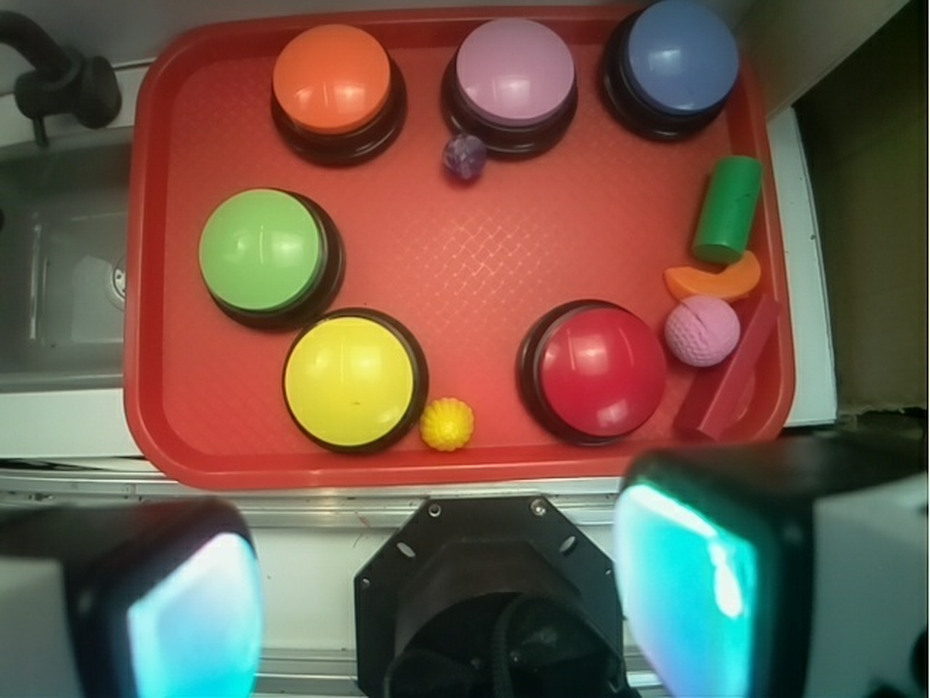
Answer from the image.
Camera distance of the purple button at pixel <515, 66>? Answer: 27.4 centimetres.
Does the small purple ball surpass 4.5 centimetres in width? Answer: No.
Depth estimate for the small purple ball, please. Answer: 27.8 centimetres.
